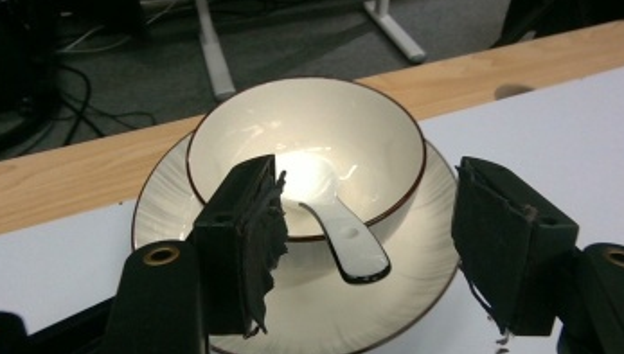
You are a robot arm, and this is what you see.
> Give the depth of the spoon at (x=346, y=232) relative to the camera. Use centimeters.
14.1cm or so.
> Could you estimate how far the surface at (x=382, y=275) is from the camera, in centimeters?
The surface at (x=382, y=275) sits about 12.4cm away.
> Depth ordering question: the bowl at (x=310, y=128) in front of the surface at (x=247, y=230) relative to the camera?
No.
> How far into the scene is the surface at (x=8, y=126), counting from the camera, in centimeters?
It's roughly 124.8cm from the lens.
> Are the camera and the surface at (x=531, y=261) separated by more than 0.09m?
No.
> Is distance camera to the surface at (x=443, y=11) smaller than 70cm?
No.
